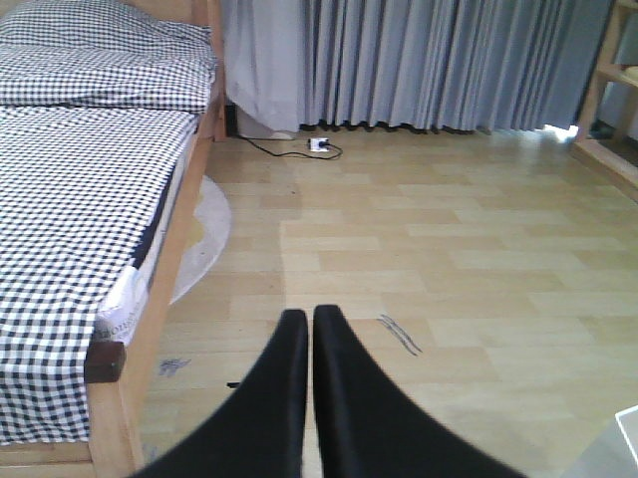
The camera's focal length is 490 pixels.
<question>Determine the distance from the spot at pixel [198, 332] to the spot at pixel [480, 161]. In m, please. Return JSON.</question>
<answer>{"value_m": 1.74}</answer>
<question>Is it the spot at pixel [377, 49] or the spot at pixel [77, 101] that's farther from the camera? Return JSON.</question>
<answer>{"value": "spot at pixel [377, 49]"}</answer>
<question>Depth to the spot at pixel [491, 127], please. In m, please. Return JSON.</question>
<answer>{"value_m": 3.06}</answer>
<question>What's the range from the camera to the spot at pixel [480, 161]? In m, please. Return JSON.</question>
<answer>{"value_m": 2.50}</answer>
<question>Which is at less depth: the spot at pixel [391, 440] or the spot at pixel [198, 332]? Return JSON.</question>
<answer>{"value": "spot at pixel [391, 440]"}</answer>
